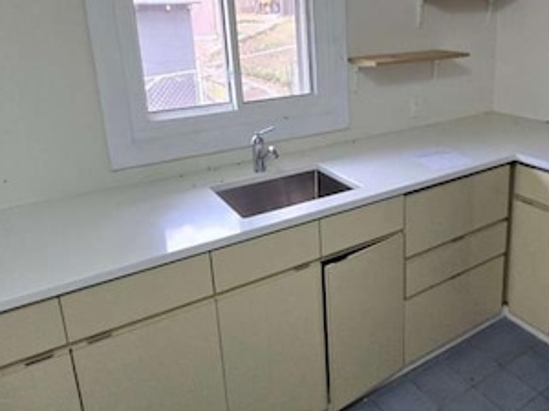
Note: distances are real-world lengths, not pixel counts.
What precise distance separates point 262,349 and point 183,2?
52.3 inches

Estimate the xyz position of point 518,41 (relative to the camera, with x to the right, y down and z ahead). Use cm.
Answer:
(141, -95, 246)

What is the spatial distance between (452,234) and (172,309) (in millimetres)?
1148

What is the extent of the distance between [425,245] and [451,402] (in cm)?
64

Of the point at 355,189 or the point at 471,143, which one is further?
the point at 471,143

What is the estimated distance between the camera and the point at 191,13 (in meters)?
1.93

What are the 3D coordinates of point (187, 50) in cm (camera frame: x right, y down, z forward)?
(-34, -64, 197)

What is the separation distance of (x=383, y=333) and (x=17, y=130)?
1.52m

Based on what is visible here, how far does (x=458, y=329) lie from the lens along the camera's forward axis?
87.1 inches

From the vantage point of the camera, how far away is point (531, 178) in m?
1.97

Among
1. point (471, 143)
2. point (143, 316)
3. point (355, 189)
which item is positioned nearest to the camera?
point (143, 316)

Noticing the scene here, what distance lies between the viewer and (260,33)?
2069 mm

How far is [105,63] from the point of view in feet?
5.99

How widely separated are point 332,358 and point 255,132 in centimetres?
97

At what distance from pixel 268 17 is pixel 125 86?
662 millimetres

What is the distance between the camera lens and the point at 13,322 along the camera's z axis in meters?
1.38

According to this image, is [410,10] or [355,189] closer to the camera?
[355,189]

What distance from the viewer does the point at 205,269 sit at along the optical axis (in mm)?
1545

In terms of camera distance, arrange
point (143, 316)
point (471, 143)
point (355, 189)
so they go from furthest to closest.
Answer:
point (471, 143)
point (355, 189)
point (143, 316)

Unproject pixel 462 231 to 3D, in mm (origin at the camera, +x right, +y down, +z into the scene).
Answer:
(823, 109, 2010)

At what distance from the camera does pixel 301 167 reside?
82.2 inches

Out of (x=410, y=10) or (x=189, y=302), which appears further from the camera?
(x=410, y=10)

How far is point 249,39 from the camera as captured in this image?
80.6 inches
